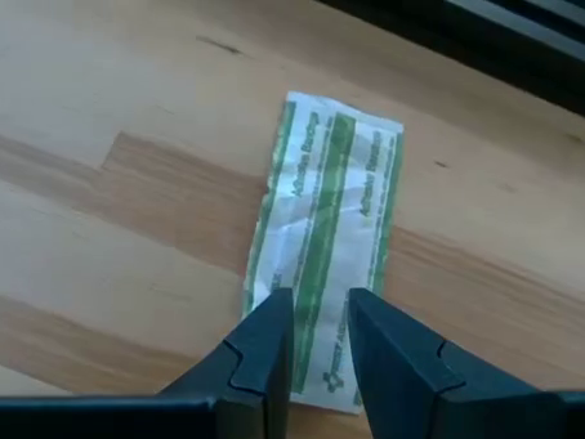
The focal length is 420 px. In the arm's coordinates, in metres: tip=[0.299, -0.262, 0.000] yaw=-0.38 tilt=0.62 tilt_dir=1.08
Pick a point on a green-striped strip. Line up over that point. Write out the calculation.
Green-striped strip: pixel (326, 225)
Where the gripper would land: (319, 308)
Gap right in the picture: about 0.002 m
Gap up in the picture: about 0.025 m
Picture right, in the arm's axes = (cos(yaw), sin(yaw)) = (cos(-0.38), sin(-0.38)) = (0.929, -0.371)
Picture up, in the arm's axes = (-sin(yaw), cos(yaw)) = (0.371, 0.929)
Move = gap right * picture right + gap up * picture up = 0.002 * (0.929, -0.371) + 0.025 * (0.371, 0.929) = (0.011, 0.022) m
Target = tip + move = (0.299, -0.262) + (0.011, 0.022) = (0.310, -0.240) m
Distance to move = sqrt(0.011^2 + 0.022^2) = 0.025 m
Lined up before moving (within 0.02 m)? 0.025 >= 0.02, so no
